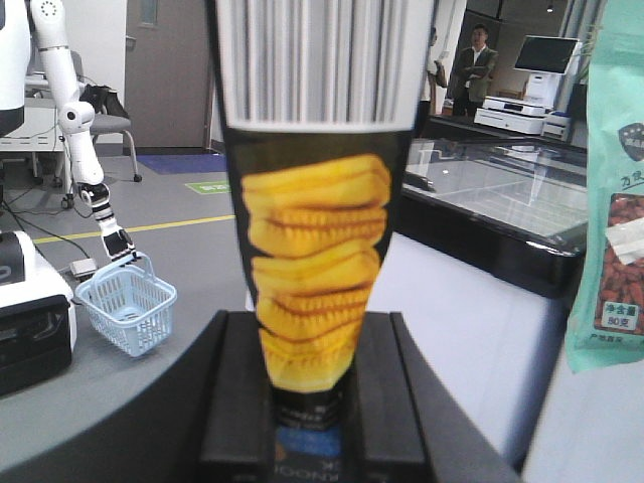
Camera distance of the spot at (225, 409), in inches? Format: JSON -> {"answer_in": 3.3}
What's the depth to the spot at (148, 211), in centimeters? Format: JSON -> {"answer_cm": 308.0}
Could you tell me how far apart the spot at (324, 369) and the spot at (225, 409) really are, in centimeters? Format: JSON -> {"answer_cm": 1.8}
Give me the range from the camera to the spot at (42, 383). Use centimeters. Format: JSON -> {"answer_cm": 151.2}
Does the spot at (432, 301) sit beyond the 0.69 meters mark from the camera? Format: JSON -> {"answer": true}
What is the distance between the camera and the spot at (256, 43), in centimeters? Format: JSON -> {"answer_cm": 7.1}
